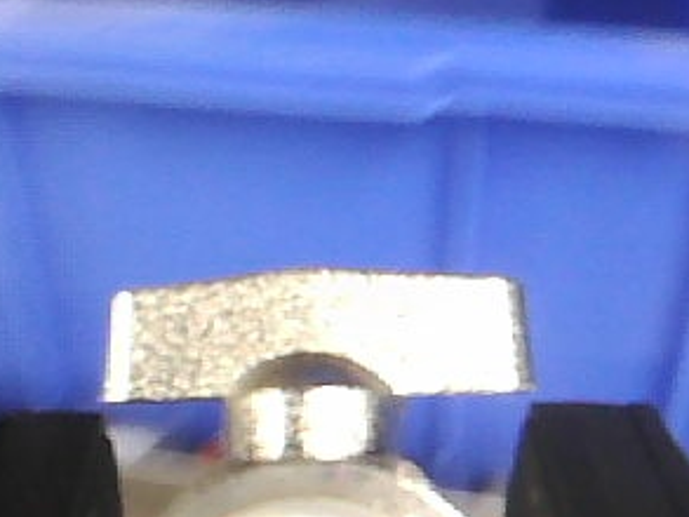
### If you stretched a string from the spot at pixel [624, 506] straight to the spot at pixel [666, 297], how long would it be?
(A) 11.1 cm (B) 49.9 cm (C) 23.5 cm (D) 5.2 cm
C

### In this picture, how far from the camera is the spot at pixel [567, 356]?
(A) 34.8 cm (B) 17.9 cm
A

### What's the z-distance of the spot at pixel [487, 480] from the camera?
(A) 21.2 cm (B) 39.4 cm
B

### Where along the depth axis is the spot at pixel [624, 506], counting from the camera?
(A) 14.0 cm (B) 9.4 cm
B

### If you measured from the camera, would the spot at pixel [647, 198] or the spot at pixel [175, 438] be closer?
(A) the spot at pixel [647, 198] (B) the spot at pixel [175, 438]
A

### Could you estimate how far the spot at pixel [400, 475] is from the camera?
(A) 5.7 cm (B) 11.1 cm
B

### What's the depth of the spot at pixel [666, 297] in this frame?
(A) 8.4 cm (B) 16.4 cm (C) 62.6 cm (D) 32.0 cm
D

